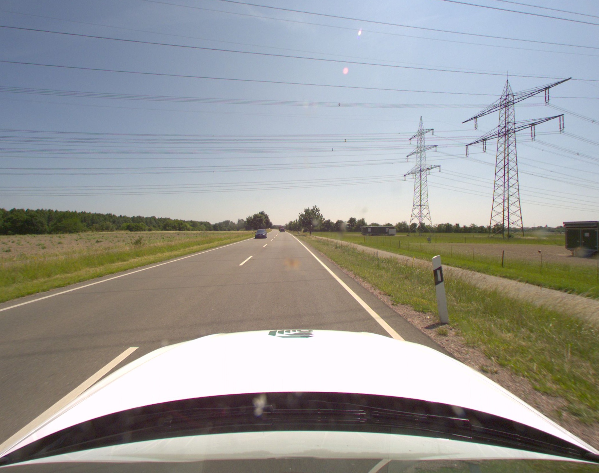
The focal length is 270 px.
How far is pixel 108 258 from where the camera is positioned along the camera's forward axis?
12.0 m

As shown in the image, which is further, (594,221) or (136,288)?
(594,221)

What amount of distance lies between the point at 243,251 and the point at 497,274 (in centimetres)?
1507

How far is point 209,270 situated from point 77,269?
16.9 ft

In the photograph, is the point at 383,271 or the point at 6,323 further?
the point at 383,271

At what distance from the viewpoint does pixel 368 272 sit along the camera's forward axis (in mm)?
9665

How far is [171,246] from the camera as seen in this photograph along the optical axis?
2040 centimetres

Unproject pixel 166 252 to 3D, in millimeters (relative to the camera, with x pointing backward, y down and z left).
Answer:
(-17583, 1025, 8797)

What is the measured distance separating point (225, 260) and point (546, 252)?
36764 millimetres

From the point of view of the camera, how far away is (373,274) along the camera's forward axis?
938 centimetres

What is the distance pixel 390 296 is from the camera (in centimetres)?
626

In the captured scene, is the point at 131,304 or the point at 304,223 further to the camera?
the point at 304,223

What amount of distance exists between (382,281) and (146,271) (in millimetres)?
8357

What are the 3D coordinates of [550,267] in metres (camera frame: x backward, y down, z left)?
(-17.55, 1.86, -15.35)

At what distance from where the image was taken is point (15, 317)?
472 cm

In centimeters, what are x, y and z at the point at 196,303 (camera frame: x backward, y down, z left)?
(-565, 138, 217)

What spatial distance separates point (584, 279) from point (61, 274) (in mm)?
22190

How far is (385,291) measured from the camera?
6623 mm

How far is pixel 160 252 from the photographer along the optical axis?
17.1 m

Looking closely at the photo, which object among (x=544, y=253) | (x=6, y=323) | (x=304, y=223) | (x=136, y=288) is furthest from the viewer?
(x=304, y=223)

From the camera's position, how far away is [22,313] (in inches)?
194

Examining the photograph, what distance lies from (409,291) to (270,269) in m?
5.00

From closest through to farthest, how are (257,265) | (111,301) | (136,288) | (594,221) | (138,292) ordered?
(111,301)
(138,292)
(136,288)
(257,265)
(594,221)
